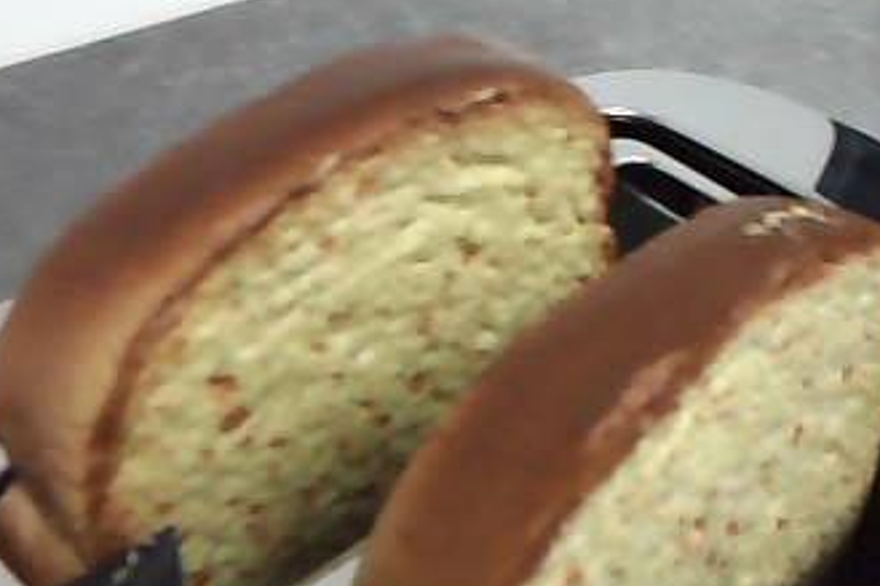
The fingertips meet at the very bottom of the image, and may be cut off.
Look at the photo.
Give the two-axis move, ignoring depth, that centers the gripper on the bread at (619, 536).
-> right: 0.008 m / up: 0.006 m
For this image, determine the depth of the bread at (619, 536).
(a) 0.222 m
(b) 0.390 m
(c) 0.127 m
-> c
